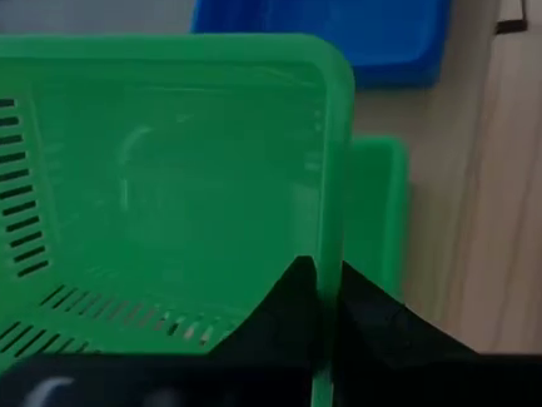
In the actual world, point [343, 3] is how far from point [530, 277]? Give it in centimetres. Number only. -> 25.9
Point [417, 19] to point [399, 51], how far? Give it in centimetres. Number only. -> 2.0
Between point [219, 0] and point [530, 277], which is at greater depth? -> point [530, 277]
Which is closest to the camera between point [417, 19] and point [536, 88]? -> point [417, 19]
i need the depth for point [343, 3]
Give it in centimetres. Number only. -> 25.9
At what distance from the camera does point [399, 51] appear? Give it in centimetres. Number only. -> 23.2
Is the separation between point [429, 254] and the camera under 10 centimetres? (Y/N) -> N
